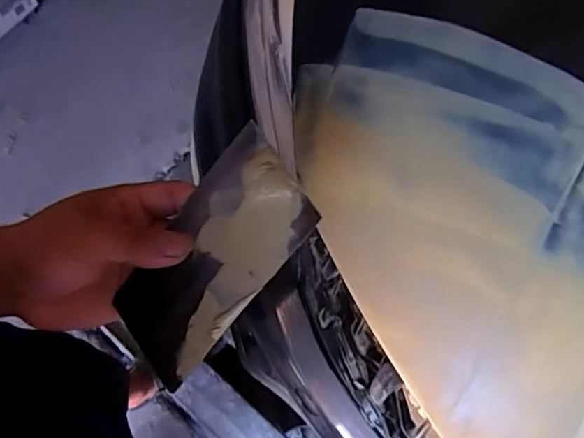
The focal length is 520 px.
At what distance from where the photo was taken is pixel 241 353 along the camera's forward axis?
986 mm

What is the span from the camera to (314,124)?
1.233 ft

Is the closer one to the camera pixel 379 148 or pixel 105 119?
pixel 379 148

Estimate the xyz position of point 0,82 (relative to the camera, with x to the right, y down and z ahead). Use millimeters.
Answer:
(-765, -358, 1360)

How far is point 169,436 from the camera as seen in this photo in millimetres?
1211

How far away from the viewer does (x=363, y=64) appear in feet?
1.221

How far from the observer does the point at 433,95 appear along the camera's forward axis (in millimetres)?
354

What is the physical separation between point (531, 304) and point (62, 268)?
0.927 feet

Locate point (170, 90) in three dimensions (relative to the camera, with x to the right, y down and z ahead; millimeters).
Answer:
(-337, -358, 1443)

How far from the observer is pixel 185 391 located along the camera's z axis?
48.39 inches

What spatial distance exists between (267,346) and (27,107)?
0.949 meters

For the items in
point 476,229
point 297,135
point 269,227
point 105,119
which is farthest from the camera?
point 105,119

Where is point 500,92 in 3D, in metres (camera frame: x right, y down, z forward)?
(0.140, -0.085, 0.349)

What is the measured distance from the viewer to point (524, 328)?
0.334 metres

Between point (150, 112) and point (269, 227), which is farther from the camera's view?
point (150, 112)

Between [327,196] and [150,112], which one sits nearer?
[327,196]

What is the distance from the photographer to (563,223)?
32.9cm

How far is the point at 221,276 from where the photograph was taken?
0.280 meters

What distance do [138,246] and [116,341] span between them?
102.2cm

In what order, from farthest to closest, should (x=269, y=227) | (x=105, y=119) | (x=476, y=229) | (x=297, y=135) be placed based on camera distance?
(x=105, y=119) > (x=297, y=135) > (x=476, y=229) > (x=269, y=227)

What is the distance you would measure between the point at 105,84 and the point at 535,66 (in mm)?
1325

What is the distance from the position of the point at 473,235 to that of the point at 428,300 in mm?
53

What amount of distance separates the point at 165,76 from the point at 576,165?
1290mm
